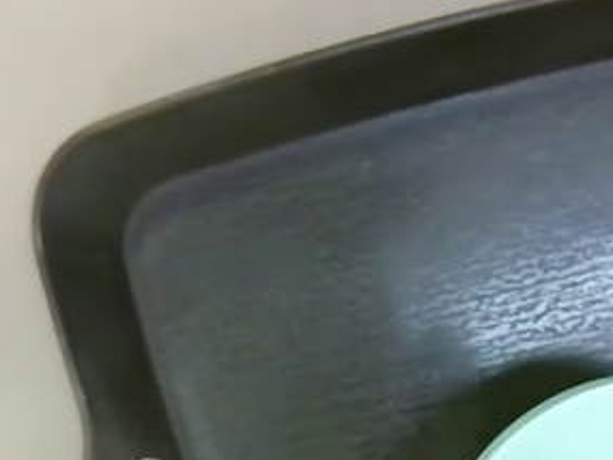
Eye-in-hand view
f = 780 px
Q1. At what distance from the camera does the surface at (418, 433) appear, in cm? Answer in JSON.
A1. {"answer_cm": 23.4}

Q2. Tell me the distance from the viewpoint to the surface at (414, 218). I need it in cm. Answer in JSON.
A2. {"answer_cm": 23.6}

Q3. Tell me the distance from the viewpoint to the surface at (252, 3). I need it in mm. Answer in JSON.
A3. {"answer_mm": 247}

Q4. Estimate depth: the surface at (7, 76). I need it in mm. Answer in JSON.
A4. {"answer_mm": 243}

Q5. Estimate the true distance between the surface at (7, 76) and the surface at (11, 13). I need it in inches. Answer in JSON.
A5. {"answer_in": 0.9}

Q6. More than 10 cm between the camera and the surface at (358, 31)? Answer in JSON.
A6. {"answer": true}

